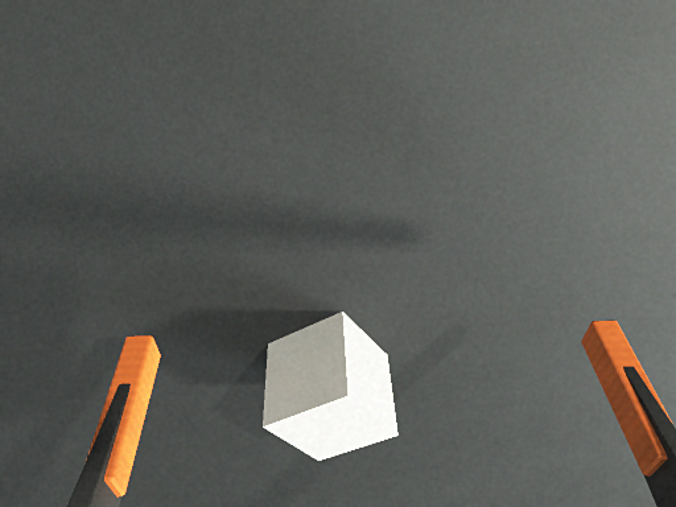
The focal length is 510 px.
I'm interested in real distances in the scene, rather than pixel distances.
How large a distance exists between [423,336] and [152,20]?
11.7cm

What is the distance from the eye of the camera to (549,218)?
0.132m

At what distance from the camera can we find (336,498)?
260mm

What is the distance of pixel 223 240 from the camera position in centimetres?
13.2

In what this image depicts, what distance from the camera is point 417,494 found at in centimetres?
26.1

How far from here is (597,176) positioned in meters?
0.123

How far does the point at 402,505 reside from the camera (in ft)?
0.888

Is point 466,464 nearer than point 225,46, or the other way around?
point 225,46

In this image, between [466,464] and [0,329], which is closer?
[0,329]

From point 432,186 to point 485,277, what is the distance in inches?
1.52

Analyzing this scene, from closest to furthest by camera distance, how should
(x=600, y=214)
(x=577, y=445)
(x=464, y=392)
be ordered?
(x=600, y=214)
(x=464, y=392)
(x=577, y=445)

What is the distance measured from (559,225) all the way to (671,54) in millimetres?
46

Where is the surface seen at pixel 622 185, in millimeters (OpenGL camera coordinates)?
(70, 17, -125)

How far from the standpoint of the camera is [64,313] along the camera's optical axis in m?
0.150

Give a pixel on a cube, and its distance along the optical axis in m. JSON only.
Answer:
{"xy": [329, 390], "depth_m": 0.139}

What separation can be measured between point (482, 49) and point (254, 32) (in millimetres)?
44

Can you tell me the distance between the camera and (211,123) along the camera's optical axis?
108 mm

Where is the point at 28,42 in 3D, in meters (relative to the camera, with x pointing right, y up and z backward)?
(-0.058, 0.039, -0.095)
